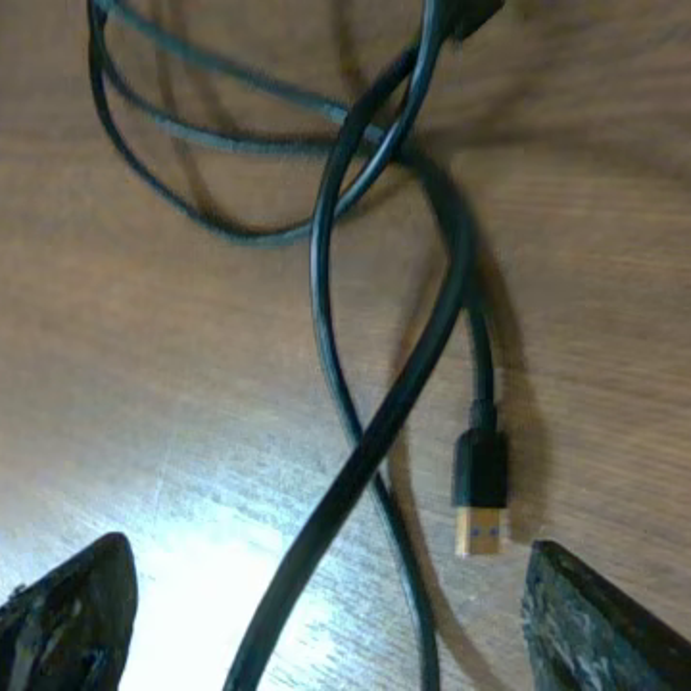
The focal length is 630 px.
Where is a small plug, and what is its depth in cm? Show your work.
Pixel: (482, 469)
Opposite edges: (480, 427), (480, 553)
Size in the image = 553 − 427 = 126 px
Real size ≈ 3.4 cm
Distance = focal length × real size ÷ size in the image = 630 × 3.4 ÷ 126 = 17.0 cm
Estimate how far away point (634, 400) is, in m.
0.154
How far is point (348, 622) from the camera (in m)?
0.198
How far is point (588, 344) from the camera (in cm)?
16.2
